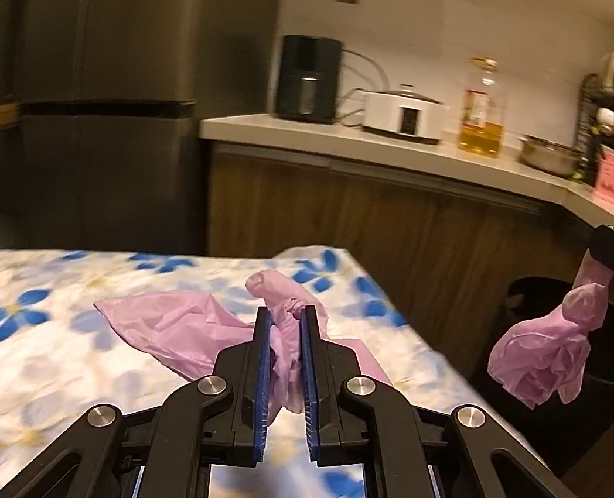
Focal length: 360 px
depth reading for the surface at column 530, row 9 = 1.00 m.
the surface at column 92, row 26 camera range = 0.70 m.
the surface at column 510, row 131 vs the surface at column 425, row 404 nearer camera = The surface at column 425, row 404.
the surface at column 238, row 157-to-surface at column 459, row 76 depth gap = 0.27 m.
sensor-to-surface at column 458, row 5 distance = 1.07 m.
